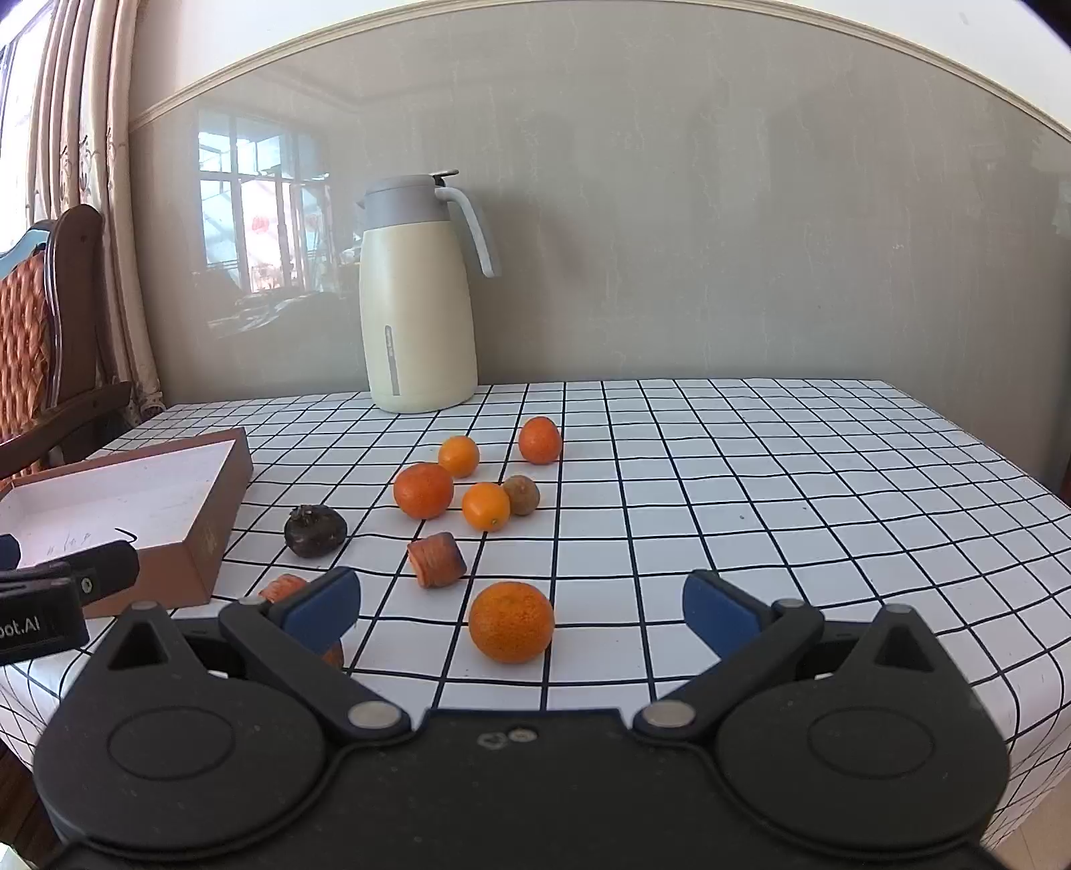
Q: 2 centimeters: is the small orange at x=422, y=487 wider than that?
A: yes
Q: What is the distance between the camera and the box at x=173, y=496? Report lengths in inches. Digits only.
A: 15.1
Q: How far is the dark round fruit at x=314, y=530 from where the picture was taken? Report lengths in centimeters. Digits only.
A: 29.6
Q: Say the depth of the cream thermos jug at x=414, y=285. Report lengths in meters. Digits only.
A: 0.501
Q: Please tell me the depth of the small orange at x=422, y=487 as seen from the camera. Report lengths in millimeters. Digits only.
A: 329
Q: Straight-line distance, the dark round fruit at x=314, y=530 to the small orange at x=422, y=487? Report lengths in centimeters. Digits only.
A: 7.8
